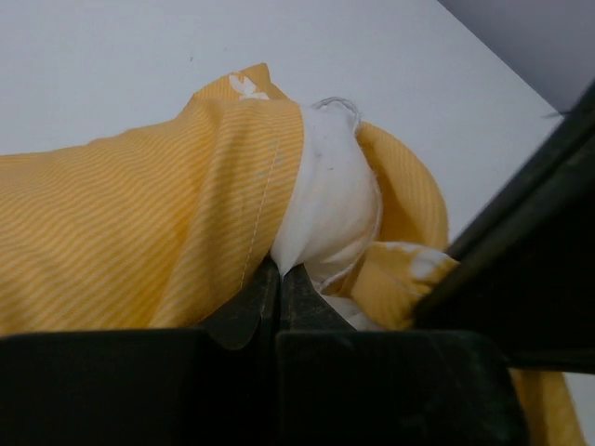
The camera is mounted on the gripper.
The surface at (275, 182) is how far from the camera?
0.138 m.
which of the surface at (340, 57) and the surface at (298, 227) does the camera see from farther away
The surface at (340, 57).
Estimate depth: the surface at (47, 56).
0.352 m.
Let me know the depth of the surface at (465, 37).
0.567 m.
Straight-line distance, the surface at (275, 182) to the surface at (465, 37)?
0.580 m.
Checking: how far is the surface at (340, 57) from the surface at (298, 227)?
0.392 m.
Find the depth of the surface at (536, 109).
0.506 m.
